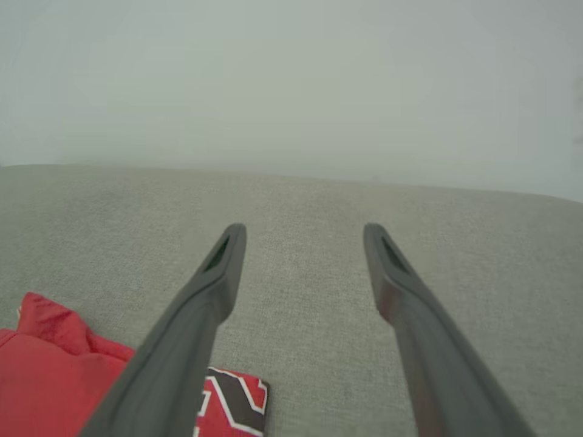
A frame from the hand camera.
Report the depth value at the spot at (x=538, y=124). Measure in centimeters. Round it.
About 49 centimeters.
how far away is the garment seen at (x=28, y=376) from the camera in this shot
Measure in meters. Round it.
Its depth is about 0.19 meters.
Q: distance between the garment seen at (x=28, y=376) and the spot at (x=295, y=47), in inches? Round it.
They're about 21 inches apart.
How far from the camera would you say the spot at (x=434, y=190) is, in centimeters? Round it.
Around 42 centimeters.
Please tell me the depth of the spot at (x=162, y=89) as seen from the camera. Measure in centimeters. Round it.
60 centimeters from the camera.
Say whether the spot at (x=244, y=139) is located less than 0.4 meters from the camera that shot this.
Nope.
